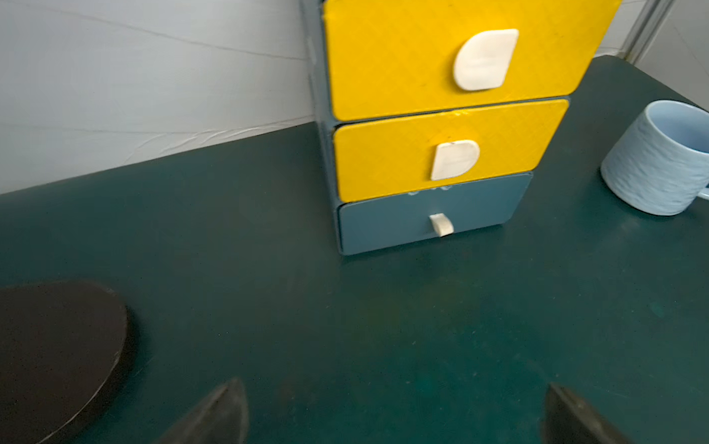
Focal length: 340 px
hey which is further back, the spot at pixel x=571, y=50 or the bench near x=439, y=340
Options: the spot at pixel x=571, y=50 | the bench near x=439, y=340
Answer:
the bench near x=439, y=340
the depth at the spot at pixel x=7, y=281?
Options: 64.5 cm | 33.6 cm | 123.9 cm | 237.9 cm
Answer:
33.6 cm
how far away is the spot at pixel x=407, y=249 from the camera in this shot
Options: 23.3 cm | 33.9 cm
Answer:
33.9 cm
